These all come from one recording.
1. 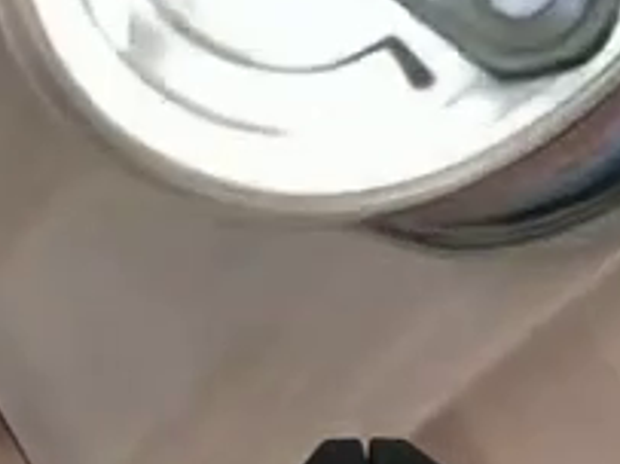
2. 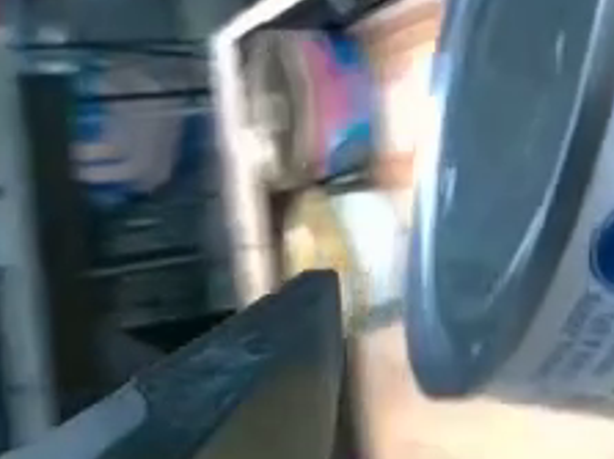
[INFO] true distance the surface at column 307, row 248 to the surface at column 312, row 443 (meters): 0.406
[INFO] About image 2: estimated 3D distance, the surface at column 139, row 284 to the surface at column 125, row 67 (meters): 1.038
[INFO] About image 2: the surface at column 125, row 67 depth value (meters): 2.745
